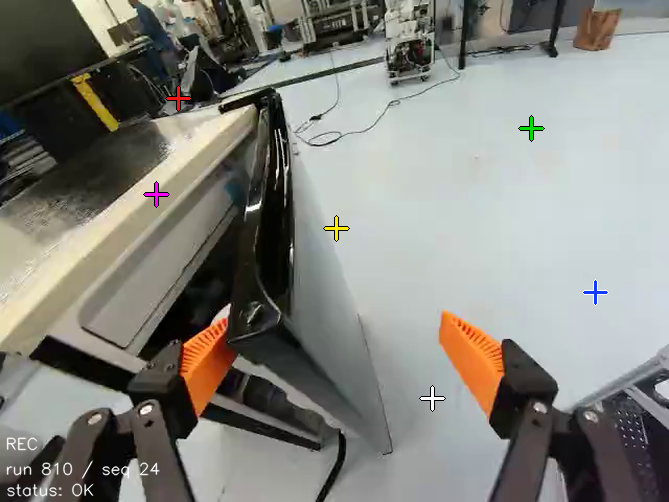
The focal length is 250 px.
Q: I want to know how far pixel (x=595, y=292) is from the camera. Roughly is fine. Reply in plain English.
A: That's 88 cm.
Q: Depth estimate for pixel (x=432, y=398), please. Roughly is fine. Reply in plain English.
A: Looks like 77 cm.
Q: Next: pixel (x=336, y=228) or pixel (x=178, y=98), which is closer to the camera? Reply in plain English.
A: That would be pixel (x=336, y=228).
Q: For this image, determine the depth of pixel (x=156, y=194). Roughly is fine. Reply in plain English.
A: Roughly 27 cm.
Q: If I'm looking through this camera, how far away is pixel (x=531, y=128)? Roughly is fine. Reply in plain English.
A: 166 cm, roughly.
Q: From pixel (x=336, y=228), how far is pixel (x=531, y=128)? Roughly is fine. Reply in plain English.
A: My estimate is 152 cm.
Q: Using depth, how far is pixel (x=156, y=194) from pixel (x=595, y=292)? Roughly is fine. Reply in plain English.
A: 128 cm or so.
